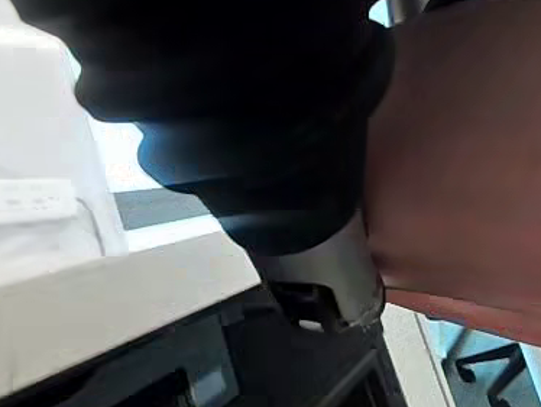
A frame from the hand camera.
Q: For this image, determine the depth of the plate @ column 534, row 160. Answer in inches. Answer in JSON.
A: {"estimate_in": 3.3}
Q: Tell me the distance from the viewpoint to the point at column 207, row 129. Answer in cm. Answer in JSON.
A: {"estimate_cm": 6.2}
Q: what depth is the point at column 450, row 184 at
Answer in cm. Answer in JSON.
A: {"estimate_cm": 8.9}
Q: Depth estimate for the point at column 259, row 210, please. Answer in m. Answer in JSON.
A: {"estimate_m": 0.074}
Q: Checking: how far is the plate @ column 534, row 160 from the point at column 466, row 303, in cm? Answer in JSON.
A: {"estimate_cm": 4.6}
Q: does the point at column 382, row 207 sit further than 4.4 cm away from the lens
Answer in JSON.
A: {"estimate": true}
